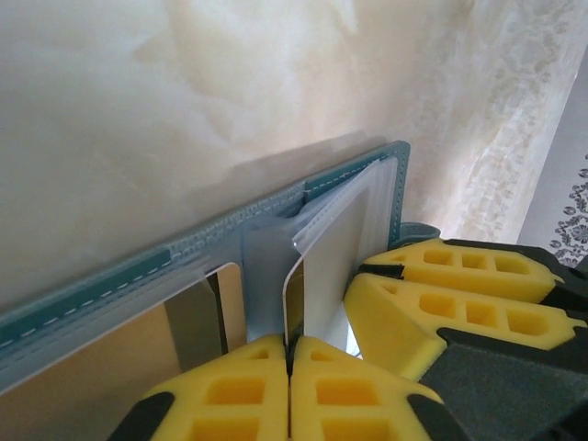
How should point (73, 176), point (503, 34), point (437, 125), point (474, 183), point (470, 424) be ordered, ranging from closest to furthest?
1. point (73, 176)
2. point (470, 424)
3. point (437, 125)
4. point (503, 34)
5. point (474, 183)

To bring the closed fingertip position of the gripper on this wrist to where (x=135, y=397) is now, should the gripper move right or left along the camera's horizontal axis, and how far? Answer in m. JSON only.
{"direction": "left", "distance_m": 0.035}

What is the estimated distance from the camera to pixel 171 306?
77 mm

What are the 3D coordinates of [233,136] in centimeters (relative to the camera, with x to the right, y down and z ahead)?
(-1.2, -1.9, 8.1)

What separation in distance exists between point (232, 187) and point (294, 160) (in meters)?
0.02

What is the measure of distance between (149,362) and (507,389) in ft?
0.29

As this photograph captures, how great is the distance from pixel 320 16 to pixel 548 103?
0.36m

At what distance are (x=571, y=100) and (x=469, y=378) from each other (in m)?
0.53

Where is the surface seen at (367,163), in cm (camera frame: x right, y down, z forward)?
(2.6, -2.0, 11.9)

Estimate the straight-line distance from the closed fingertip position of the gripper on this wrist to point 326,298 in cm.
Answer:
2.6

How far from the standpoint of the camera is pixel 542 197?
1.750 ft

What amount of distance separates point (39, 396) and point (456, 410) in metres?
0.10

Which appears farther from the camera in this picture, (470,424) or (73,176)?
(470,424)

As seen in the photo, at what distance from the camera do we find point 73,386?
0.220ft

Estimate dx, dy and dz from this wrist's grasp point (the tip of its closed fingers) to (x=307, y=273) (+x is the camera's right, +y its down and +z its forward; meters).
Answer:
(0.004, -0.021, 0.002)

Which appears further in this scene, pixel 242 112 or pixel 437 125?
pixel 437 125

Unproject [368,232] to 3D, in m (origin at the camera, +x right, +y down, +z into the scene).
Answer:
(0.029, 0.003, 0.128)

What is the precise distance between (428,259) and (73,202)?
0.12m

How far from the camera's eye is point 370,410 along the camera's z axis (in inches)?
2.31

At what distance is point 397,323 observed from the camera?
106 mm

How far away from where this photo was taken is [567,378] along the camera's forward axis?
3.35 inches

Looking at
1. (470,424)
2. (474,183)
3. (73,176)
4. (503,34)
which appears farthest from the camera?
(474,183)

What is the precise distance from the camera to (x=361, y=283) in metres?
0.12

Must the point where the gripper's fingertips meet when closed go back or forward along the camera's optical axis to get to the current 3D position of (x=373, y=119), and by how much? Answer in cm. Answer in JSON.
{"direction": "forward", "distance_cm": 2.8}

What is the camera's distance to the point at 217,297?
3.40 inches

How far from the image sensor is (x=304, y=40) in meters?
0.09
